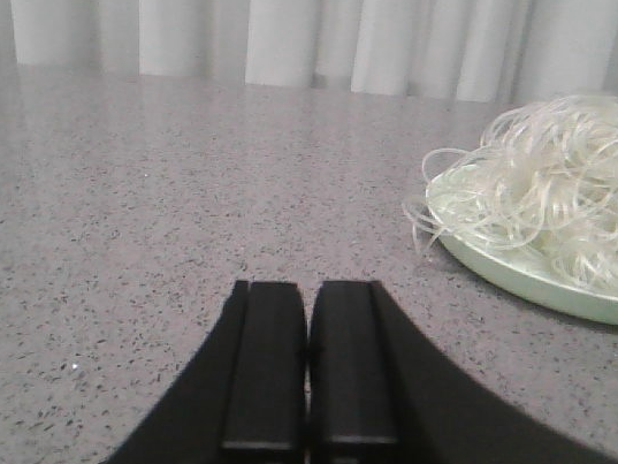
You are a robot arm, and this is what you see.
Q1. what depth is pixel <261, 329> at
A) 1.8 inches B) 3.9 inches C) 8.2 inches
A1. B)

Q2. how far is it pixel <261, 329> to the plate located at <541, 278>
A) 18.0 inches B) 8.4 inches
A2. B)

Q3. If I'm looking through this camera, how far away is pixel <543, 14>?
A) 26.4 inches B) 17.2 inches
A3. A)

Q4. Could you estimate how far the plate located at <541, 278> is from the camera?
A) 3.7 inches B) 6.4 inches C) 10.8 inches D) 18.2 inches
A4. C)

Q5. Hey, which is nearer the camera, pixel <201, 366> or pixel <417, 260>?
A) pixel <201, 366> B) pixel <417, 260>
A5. A)

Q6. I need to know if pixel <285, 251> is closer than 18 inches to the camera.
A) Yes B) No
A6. A)

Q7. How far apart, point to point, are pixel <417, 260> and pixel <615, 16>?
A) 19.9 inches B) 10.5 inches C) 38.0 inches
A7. A)

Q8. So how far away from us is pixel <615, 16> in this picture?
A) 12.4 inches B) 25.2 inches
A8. B)

